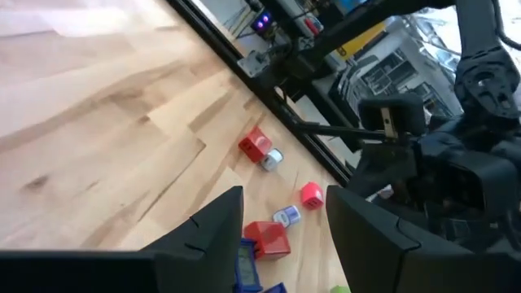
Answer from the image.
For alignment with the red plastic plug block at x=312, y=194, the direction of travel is right.
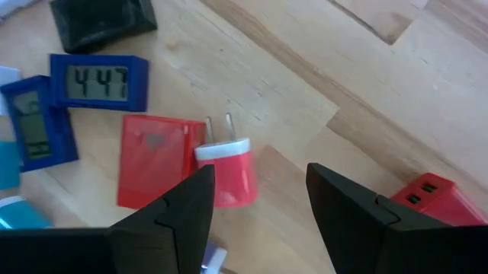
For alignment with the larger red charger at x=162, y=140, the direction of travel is left.
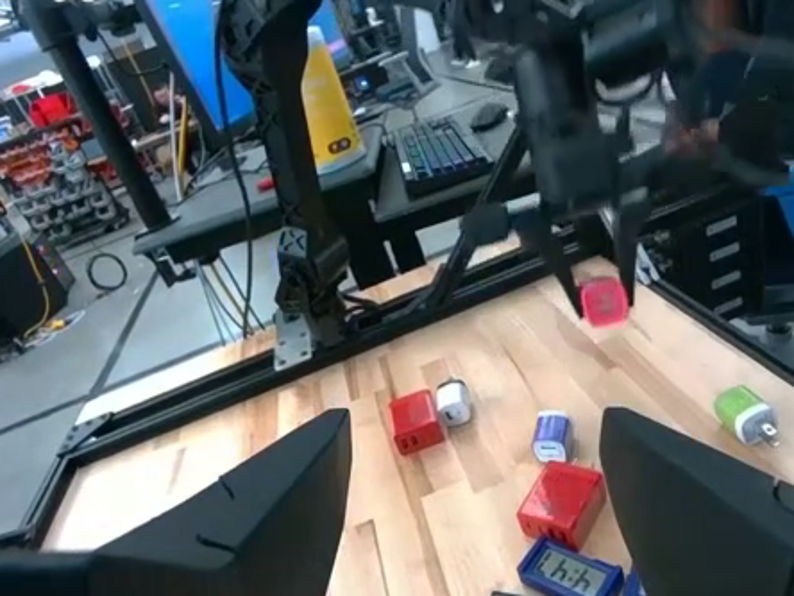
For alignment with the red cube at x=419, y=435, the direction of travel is left.
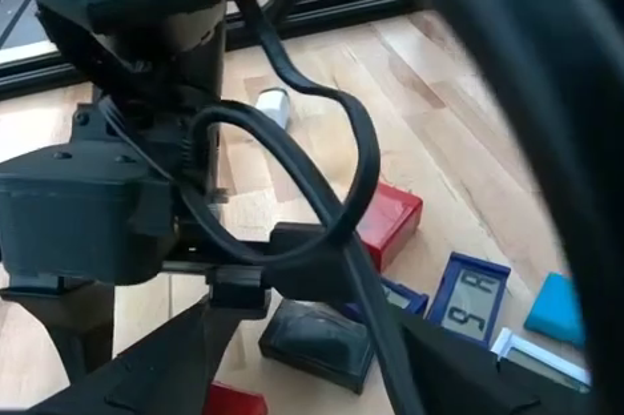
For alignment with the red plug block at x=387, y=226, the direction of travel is right.
